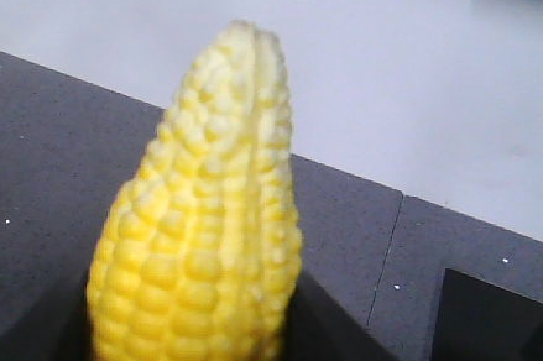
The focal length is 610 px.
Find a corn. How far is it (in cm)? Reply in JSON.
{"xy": [194, 268], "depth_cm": 9.1}
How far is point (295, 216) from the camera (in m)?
0.105
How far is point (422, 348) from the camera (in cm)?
58.8
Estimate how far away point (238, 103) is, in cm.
9.7
